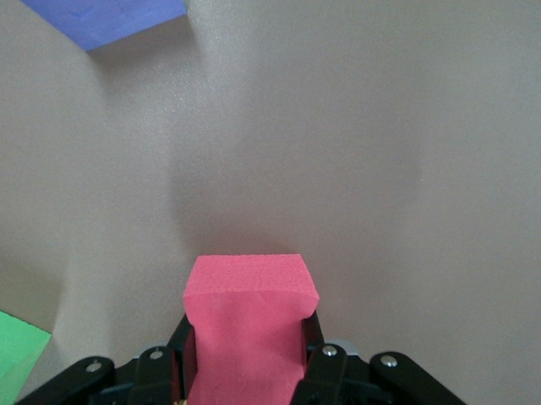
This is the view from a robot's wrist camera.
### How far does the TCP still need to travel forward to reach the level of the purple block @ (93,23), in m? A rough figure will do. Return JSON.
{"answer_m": 0.01}

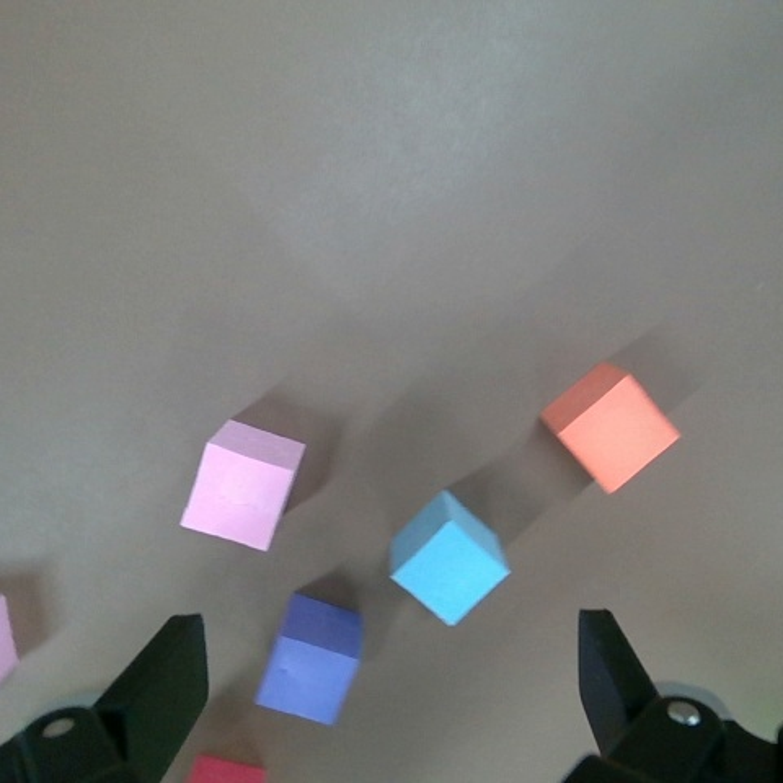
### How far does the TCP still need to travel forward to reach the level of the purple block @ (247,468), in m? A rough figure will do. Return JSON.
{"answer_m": 0.26}

